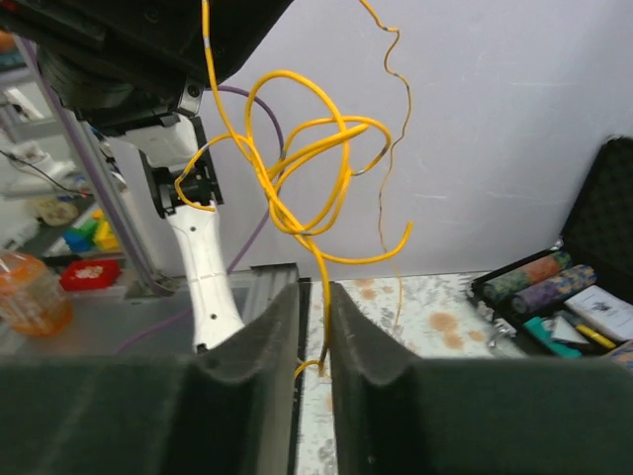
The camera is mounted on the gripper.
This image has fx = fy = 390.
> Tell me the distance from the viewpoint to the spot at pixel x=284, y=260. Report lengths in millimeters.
796 mm
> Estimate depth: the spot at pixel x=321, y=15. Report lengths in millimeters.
533 mm
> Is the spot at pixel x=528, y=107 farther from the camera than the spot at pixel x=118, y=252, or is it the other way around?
the spot at pixel x=118, y=252
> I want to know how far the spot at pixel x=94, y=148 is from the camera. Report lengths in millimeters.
603 mm
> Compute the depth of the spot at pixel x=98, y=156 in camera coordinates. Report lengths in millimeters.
614 mm
